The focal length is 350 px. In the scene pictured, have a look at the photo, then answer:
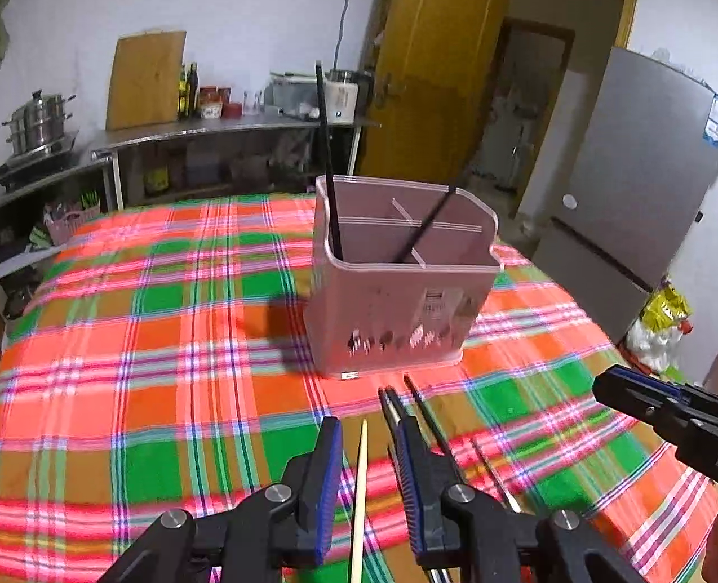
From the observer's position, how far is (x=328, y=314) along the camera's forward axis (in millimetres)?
260

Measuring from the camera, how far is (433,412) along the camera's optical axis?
0.893 ft

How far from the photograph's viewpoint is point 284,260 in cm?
39.8

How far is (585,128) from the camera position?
2200 millimetres

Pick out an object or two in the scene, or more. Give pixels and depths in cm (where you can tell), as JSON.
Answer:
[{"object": "pale wooden chopstick", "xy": [357, 534]}, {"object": "pink utensil holder", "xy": [403, 276], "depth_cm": 24.3}, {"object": "plaid cloth", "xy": [151, 370], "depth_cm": 25.0}]

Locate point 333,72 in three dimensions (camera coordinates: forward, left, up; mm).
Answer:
(1245, 113, 929)

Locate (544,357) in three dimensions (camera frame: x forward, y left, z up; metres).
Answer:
(0.347, -0.209, -0.070)

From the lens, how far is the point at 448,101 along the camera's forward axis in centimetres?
172.7

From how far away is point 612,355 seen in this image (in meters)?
0.367

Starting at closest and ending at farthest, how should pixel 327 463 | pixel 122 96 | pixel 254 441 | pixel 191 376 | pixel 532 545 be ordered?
1. pixel 532 545
2. pixel 327 463
3. pixel 254 441
4. pixel 191 376
5. pixel 122 96

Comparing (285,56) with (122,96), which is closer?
(122,96)

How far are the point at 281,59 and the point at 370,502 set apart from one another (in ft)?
5.989

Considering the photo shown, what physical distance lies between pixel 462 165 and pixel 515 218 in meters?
1.200

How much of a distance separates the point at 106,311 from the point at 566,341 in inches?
20.96

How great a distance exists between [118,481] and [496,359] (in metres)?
0.360

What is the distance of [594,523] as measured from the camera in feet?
0.611

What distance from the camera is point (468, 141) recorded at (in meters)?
2.020

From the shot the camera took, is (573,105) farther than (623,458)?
Yes
